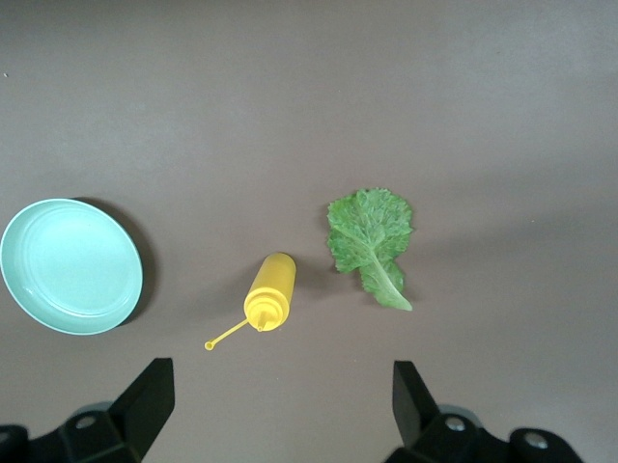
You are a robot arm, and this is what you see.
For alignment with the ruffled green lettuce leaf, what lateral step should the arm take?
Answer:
Right: 0.093 m
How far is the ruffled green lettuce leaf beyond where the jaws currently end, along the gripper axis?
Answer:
0.328 m
